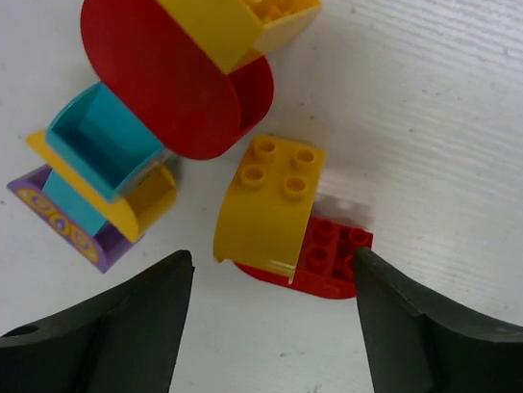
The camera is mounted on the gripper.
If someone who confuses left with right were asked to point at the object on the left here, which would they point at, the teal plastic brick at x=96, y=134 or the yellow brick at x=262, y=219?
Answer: The yellow brick
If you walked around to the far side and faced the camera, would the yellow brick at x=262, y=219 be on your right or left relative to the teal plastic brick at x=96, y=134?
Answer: Left
